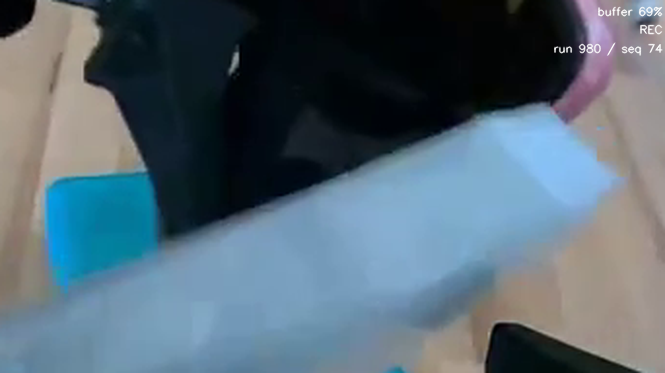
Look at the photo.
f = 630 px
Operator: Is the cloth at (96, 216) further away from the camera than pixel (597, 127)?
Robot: nope
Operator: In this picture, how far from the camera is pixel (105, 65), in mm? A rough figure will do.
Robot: 191 mm
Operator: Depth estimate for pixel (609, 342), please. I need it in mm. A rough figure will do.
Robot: 377 mm
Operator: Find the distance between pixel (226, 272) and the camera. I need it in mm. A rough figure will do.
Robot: 69 mm
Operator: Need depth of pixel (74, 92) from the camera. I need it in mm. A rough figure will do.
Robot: 391 mm
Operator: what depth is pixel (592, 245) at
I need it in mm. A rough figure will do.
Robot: 425 mm
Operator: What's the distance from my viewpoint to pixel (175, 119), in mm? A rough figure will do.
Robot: 172 mm
